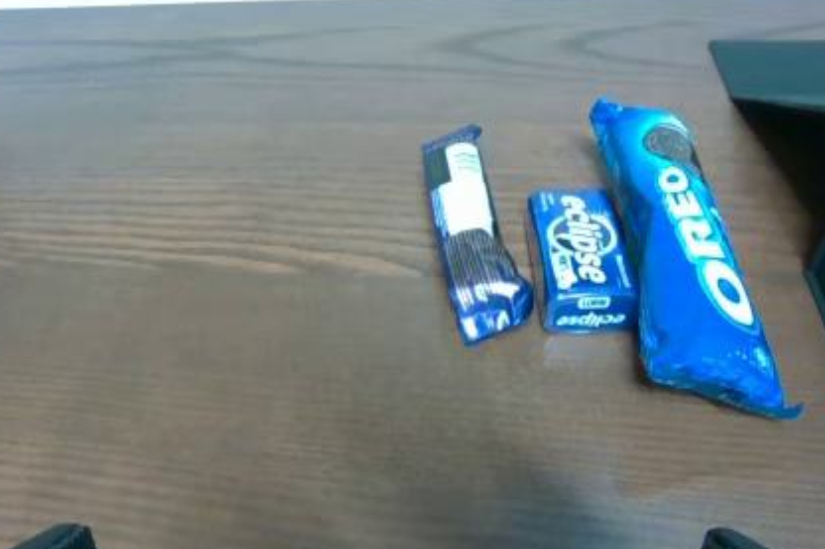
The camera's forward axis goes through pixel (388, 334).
Relative to the camera, where is the glossy blue cookie packet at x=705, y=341? Axes are x right, y down, z forward; units are mm. -> (115, 3, 233)
